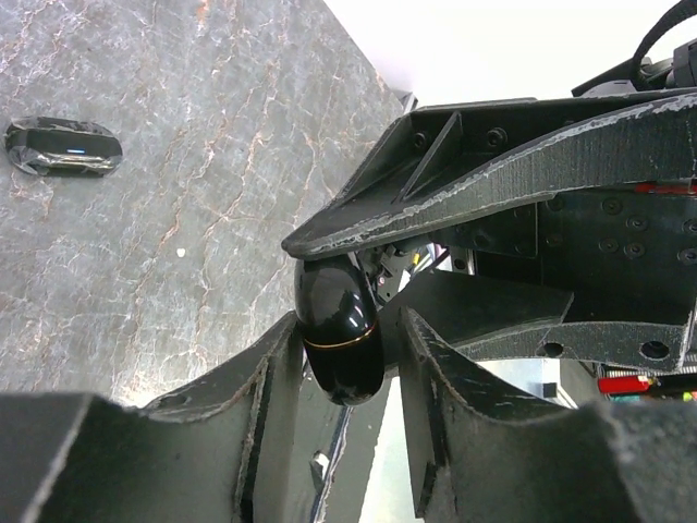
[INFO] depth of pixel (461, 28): 63.1 cm.
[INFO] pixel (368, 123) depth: 60.2 cm.
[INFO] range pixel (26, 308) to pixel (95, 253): 5.4 cm.
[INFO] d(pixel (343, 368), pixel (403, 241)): 39.9 cm.
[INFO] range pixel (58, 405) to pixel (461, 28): 72.1 cm.
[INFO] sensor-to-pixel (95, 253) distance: 29.3 cm.
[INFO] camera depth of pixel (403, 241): 51.2 cm.
